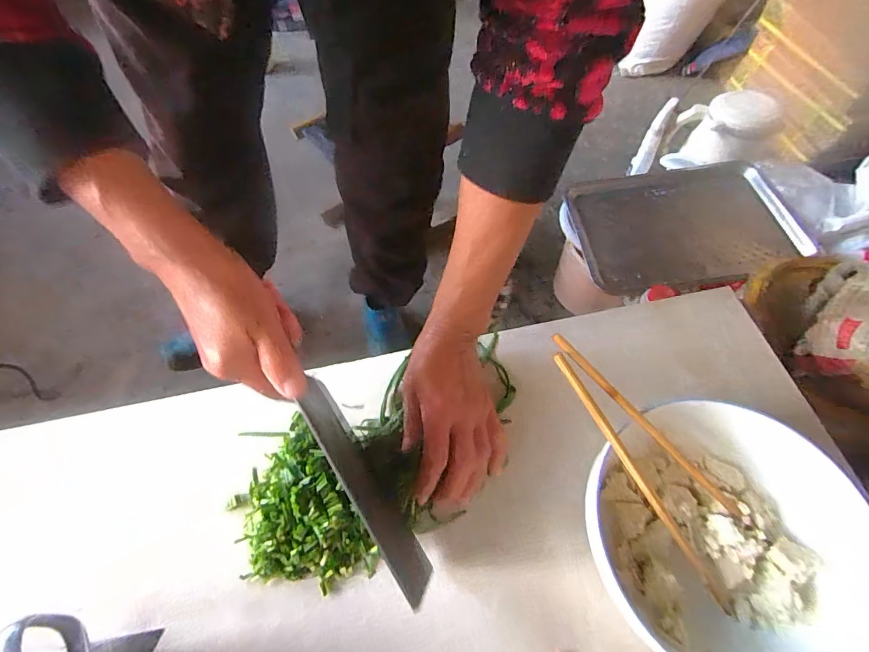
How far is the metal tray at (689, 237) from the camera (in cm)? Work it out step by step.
Endpoints: (580, 247), (793, 214)
True span ≈ 39.2 cm
Apparent span = sqrt((793 - 580)^2 + (247 - 214)^2) = 216 px
Focal length ≈ 420 px
Distance from the camera = focal length * true span / apparent span = 420 * 39.2 / 216 = 76.2 cm
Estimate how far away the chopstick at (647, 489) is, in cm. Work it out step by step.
Endpoints: (555, 354), (732, 613)
True span ≈ 23.1 cm
Apparent span = sqrt((732 - 555)^2 + (613 - 354)^2) = 314 px
Distance from the camera = focal length * true span / apparent span = 420 * 23.1 / 314 = 30.9 cm
